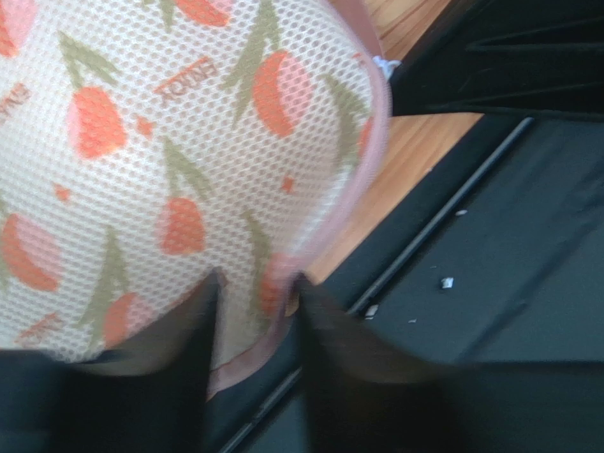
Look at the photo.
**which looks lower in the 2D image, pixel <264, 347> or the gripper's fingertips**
Pixel <264, 347>

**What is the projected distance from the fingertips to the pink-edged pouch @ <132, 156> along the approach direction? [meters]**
Roughly 0.023 m

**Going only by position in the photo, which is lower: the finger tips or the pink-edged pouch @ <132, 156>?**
The finger tips

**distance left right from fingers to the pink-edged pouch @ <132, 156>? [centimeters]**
Left by 4.1 cm

